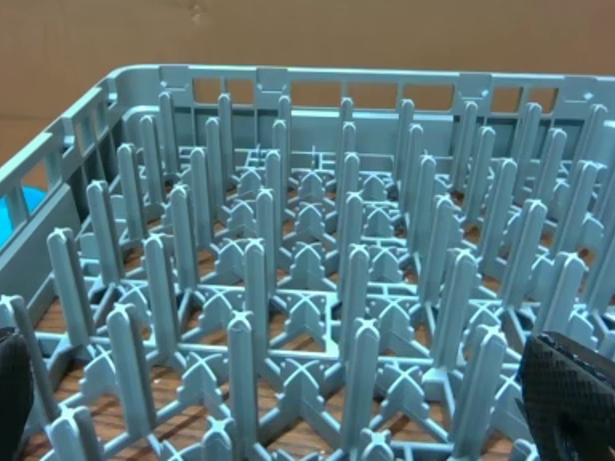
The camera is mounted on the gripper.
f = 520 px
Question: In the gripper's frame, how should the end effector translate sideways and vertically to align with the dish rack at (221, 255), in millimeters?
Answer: 41 left, 141 down

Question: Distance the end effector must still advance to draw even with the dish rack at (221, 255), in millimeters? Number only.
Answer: 246

